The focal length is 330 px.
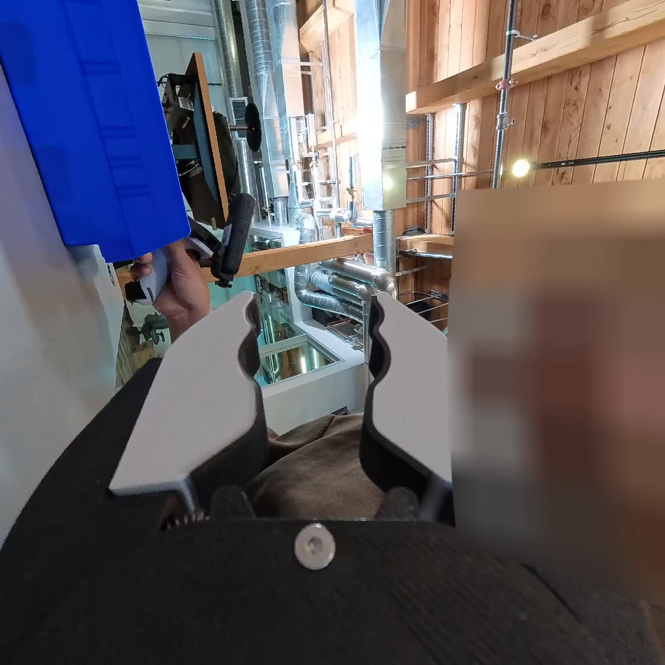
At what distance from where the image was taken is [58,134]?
25.0 centimetres

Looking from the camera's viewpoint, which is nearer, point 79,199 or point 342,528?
point 342,528

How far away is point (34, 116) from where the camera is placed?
0.242 metres

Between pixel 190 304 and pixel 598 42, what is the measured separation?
8.263 feet

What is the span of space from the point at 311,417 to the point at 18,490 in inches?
139.77

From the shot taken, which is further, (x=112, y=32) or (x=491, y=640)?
(x=112, y=32)

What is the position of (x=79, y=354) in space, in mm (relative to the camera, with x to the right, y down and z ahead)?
(-186, 15, 236)

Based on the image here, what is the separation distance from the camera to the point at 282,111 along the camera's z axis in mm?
4461

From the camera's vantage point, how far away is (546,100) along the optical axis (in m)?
2.341

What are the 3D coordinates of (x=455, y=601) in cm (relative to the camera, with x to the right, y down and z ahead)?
(1.6, 3.6, 4.7)

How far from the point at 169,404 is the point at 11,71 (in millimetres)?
330

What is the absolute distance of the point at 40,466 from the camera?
14.0 centimetres

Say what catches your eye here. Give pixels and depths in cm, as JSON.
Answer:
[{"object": "bin", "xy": [73, 85], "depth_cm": 24.5}, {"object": "wooden wall", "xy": [568, 50], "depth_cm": 184.7}]

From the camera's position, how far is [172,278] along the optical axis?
405 millimetres

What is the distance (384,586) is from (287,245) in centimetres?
471.3

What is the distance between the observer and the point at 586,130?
2.198m

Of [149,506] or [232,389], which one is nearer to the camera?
[149,506]

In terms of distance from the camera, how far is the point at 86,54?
24.3 centimetres
